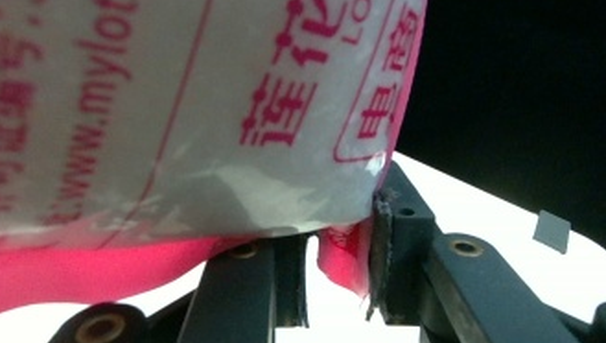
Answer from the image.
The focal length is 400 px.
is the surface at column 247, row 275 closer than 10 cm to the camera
Yes.
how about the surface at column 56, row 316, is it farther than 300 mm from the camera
No.
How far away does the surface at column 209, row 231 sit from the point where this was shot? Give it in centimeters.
6.4 cm.
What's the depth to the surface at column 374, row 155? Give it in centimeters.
7.3 cm.
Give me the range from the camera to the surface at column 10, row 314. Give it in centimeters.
13.8 cm.
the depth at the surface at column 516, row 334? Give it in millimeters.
53 mm.
